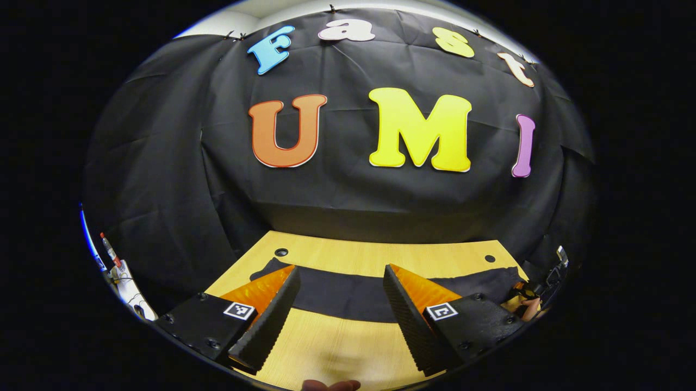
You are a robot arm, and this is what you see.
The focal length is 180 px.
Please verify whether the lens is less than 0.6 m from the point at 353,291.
Yes
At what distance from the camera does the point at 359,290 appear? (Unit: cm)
42.4 cm
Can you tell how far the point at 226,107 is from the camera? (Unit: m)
0.501 m
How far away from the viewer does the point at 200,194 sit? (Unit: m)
0.573 m
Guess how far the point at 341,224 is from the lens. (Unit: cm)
64.9 cm
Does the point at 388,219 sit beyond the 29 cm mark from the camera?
Yes
